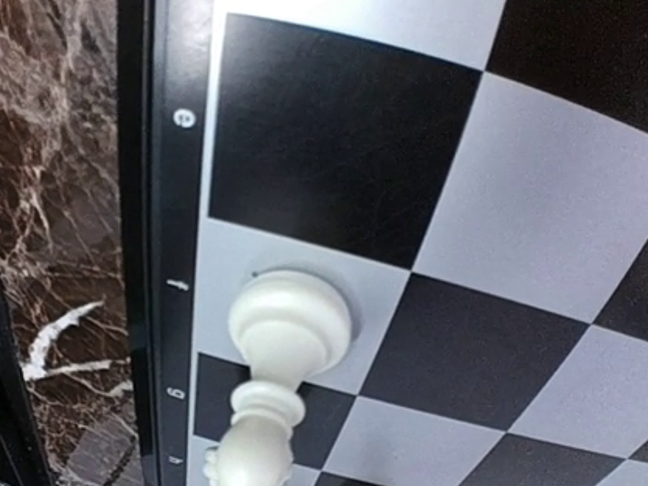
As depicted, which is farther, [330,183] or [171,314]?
[171,314]

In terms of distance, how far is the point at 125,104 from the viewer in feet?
0.228

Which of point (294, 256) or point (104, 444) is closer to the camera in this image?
point (294, 256)

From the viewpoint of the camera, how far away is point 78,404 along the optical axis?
0.150 metres

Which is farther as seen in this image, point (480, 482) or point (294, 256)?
point (480, 482)

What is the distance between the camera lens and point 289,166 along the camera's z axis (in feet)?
0.235

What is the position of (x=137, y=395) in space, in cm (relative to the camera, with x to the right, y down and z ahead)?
(-4.2, 3.5, 11.3)

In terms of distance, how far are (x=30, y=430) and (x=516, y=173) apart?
0.196m

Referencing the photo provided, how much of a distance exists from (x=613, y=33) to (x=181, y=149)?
0.192 feet

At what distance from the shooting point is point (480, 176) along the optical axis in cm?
6.8

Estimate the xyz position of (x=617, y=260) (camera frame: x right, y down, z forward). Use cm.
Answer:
(4.4, 0.2, 7.1)

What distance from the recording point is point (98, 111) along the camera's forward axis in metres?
0.089

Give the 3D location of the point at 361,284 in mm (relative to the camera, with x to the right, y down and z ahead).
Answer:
(6, 6, 82)

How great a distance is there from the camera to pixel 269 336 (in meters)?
0.077

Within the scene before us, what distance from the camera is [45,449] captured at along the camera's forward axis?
179mm

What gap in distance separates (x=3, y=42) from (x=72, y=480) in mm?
182

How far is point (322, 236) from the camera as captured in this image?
78mm

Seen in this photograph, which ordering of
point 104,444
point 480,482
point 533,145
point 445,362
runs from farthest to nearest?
point 104,444, point 480,482, point 445,362, point 533,145

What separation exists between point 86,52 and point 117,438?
12.8cm

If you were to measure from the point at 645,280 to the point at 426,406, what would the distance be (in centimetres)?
4.6

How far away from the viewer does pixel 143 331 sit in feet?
0.320

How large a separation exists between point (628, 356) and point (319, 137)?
0.064 m

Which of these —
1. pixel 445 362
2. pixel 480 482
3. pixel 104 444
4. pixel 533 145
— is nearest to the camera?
pixel 533 145
